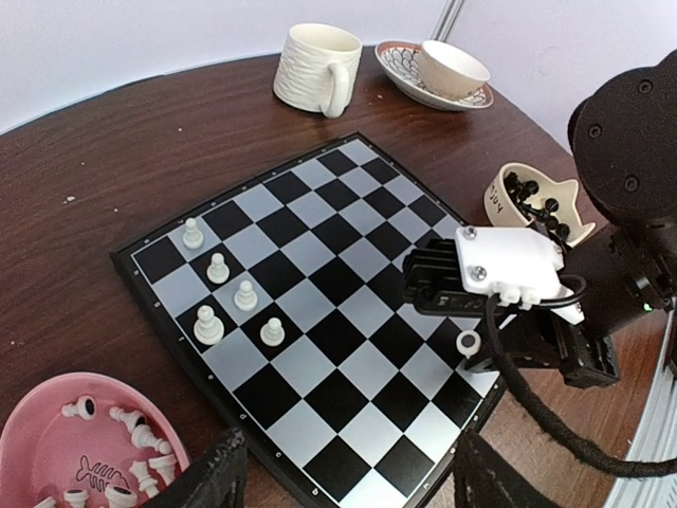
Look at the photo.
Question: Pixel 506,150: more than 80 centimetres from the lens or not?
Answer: no

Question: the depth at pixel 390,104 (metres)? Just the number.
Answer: 0.470

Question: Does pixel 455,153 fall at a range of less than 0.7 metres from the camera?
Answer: yes

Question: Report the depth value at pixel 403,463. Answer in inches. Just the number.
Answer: 8.1

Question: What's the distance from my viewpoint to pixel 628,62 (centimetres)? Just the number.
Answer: 44.2

